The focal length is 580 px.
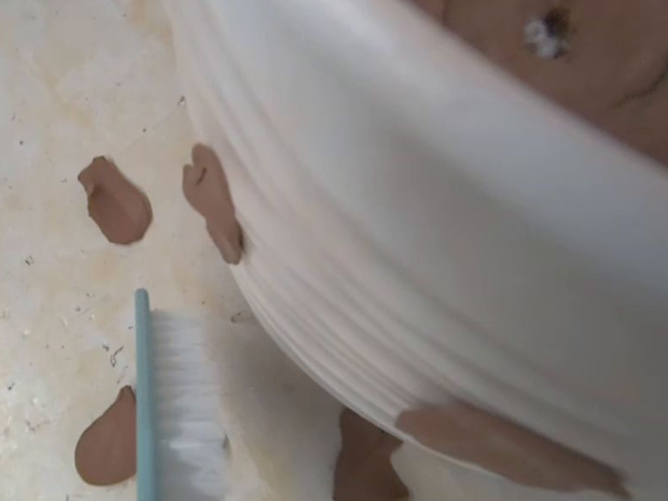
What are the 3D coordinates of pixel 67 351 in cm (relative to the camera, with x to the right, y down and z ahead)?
(-10.0, 3.7, 20.1)

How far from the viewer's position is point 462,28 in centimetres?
11.4

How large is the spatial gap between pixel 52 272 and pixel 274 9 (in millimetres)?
186

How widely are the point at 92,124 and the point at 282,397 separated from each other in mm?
129

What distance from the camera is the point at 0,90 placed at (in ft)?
0.742

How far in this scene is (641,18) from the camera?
0.378 ft

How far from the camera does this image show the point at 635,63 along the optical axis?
11.3cm

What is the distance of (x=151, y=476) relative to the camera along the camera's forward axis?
0.092 metres

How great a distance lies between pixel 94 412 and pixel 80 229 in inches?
2.68

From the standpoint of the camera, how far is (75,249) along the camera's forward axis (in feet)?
0.695

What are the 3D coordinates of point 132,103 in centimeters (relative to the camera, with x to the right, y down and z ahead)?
(-8.4, -5.8, 23.1)

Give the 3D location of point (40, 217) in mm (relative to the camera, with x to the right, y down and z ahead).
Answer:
(-118, -13, 213)

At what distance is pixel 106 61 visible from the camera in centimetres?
23.5

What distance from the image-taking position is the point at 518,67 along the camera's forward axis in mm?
113

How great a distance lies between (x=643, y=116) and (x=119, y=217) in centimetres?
16.7

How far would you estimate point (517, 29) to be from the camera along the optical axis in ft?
0.377
